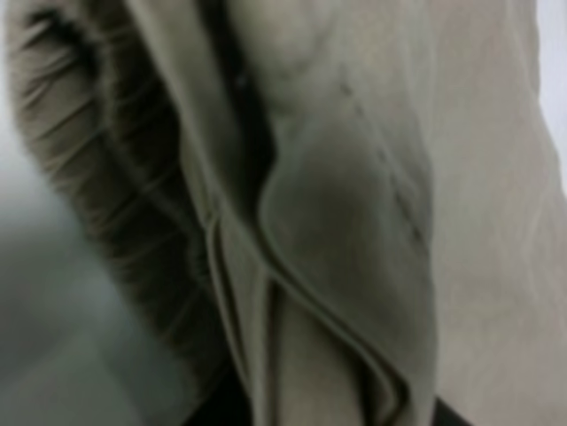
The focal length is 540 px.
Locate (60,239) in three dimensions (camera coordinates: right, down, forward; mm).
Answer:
(-45, 6, 111)

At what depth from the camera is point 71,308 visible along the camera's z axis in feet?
0.365

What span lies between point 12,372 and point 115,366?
0.021m

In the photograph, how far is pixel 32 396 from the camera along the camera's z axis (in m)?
0.104

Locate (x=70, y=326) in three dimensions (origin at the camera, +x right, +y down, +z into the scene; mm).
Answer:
(-43, 23, 111)

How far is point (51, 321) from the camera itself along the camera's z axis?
108 millimetres

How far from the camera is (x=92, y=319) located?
0.375ft

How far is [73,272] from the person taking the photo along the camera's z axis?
4.42 inches

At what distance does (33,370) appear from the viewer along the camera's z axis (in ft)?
0.342

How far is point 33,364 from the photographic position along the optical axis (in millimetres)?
105

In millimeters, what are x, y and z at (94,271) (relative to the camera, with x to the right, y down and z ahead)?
(-40, 13, 116)

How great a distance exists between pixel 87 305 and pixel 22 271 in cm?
1.5

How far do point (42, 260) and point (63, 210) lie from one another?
1.1 cm

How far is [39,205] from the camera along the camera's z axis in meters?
0.108

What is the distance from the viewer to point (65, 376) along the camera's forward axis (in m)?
0.109
